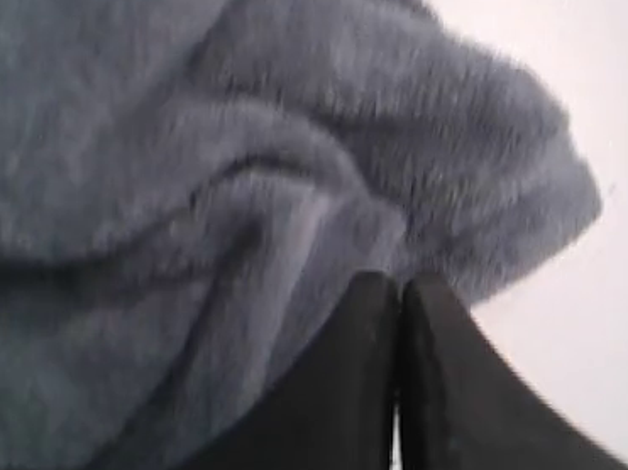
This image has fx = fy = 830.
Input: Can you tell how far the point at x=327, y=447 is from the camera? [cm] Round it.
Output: about 7 cm
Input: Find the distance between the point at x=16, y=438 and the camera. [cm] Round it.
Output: about 18 cm
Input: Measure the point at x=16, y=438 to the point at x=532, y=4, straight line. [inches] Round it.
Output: about 7 in
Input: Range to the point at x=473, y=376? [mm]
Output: about 87 mm
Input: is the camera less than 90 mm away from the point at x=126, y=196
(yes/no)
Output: no
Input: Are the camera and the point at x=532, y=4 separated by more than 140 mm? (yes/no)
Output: yes
